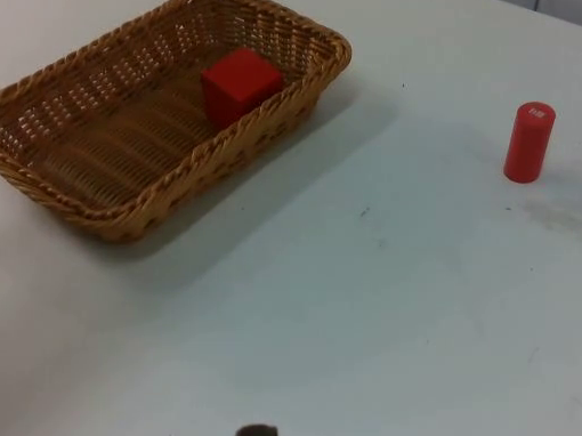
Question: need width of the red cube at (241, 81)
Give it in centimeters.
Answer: 6.6

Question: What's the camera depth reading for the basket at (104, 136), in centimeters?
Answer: 61.6

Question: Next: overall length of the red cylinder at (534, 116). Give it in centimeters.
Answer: 6.4

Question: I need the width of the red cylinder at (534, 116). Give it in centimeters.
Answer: 2.8

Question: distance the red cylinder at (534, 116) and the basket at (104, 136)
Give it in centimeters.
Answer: 36.1

